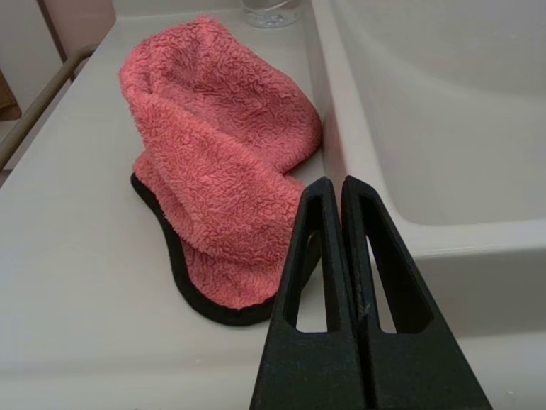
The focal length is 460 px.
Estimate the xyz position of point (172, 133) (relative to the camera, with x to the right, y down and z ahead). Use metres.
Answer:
(-0.042, -0.030, 0.195)

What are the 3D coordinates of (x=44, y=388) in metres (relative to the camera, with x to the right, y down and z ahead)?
(-0.098, 0.079, 0.201)

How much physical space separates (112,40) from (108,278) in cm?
34.8

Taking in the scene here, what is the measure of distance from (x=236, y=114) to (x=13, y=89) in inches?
19.37

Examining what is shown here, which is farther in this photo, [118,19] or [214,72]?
[118,19]

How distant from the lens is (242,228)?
199 millimetres

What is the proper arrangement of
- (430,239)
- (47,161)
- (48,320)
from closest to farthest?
1. (430,239)
2. (48,320)
3. (47,161)

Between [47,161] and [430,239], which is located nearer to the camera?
[430,239]

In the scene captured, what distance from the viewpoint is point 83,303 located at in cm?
23.4

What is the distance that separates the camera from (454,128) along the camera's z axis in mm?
405

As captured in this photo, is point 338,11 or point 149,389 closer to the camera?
point 149,389

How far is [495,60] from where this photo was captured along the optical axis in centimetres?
44.4

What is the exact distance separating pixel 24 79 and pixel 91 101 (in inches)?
11.04

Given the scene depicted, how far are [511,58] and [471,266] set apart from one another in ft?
1.185

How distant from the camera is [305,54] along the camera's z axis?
45.5 centimetres

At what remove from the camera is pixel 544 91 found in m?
0.444

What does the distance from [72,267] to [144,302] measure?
0.053m

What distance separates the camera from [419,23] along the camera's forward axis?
1.442ft

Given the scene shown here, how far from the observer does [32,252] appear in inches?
10.47

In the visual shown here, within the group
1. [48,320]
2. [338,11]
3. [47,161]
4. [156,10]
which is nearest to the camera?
[48,320]

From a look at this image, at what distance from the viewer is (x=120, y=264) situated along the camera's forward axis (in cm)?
25.2

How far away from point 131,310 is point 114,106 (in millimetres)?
219

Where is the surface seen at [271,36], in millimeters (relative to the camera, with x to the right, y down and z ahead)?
(-1, -179, 495)
